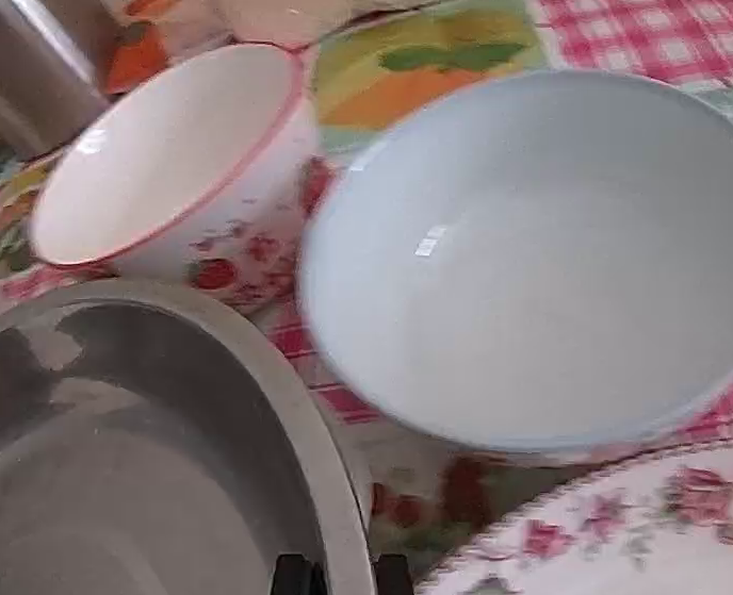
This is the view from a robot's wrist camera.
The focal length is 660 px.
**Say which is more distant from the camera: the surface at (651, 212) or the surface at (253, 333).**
Farther: the surface at (651, 212)

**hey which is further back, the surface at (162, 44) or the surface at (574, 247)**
The more distant is the surface at (162, 44).

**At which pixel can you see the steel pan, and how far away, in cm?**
(64, 557), 16.2 centimeters

